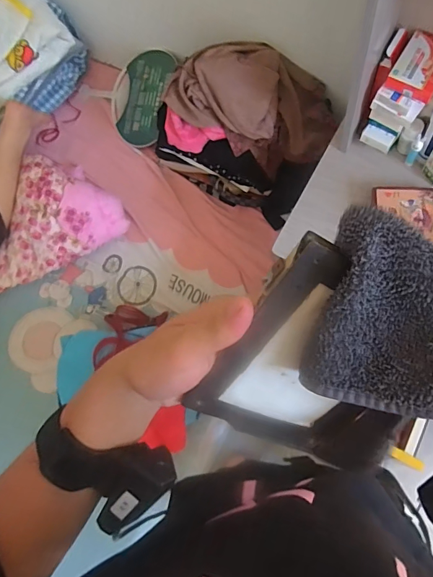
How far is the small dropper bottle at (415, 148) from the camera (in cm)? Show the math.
Edges: (421, 137), (406, 165)
True size ≈ 6.0 cm
Size in the image = √((421 − 406)² + (165 − 137)²) = 32 px
Focal length ≈ 400 px
Distance from the camera = focal length × true size ÷ size in the image = 400 × 6.0 ÷ 32 = 75.0 cm
